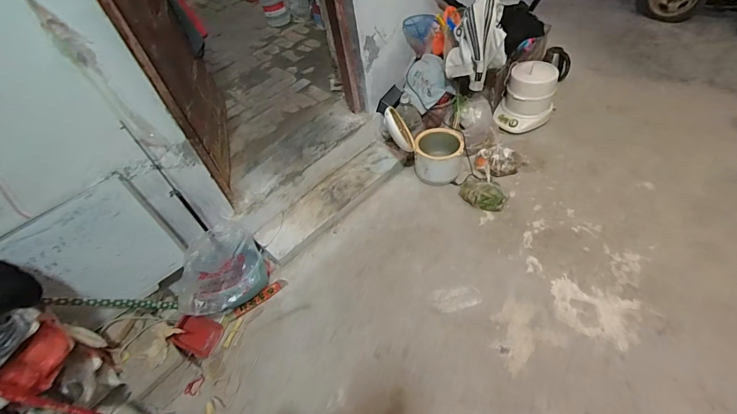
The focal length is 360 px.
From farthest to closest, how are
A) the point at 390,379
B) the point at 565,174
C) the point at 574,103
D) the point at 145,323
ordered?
the point at 574,103 > the point at 565,174 > the point at 145,323 > the point at 390,379

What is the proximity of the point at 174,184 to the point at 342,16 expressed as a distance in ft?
3.681

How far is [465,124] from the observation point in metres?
2.095

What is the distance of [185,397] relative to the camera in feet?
5.112

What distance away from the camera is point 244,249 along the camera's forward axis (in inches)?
63.82

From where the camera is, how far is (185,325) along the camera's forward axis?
1590 mm

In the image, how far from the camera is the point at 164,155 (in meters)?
1.475

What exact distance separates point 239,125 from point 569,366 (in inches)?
96.07

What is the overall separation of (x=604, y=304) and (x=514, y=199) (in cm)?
64.1

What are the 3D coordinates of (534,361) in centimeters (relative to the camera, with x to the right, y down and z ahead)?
(64.7, 60.1, 140.0)

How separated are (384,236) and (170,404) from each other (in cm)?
121.7

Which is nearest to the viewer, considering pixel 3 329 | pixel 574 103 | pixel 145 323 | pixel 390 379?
pixel 3 329

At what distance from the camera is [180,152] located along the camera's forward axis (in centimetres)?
151.9

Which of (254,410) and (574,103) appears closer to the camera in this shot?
(254,410)

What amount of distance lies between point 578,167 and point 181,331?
220.4 cm

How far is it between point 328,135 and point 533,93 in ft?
4.013

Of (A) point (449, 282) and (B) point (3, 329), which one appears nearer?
(B) point (3, 329)

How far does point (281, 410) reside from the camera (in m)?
1.457

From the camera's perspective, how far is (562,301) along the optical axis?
152.4 cm

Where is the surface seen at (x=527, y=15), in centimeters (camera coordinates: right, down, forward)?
(85.8, -103.0, 193.2)

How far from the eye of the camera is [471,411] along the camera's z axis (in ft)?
4.360

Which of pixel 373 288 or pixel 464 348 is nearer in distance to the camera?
pixel 464 348

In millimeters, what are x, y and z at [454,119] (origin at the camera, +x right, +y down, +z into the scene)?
(509, -520, 2126)
